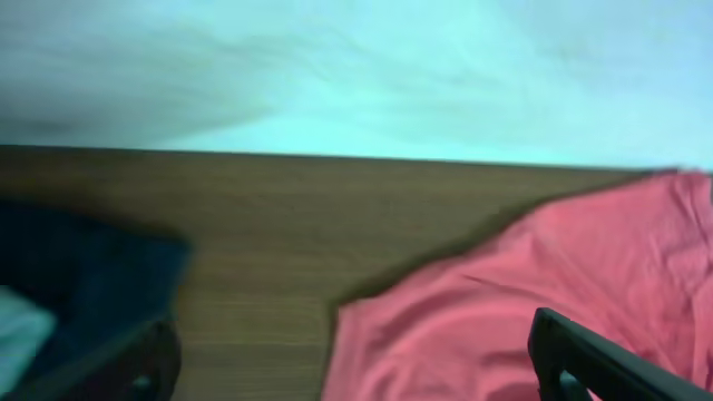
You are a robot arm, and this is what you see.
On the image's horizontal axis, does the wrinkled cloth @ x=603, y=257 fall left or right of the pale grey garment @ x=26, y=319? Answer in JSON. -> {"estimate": "right"}
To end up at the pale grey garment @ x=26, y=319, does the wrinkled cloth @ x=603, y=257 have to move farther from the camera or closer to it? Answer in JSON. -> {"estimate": "closer"}
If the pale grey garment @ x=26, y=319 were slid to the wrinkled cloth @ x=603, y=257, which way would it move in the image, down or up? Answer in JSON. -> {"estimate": "up"}
